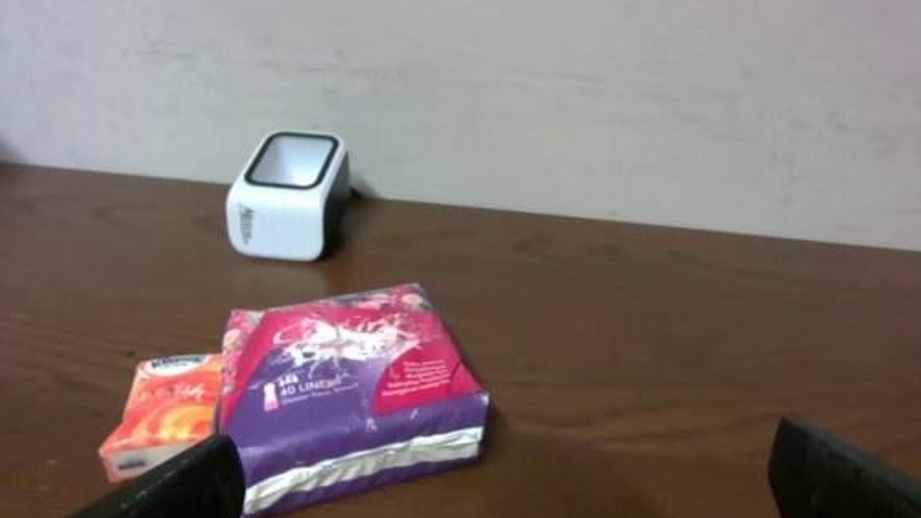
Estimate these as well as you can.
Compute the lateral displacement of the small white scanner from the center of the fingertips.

left 18.4cm

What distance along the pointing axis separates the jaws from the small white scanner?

roughly 38.2cm

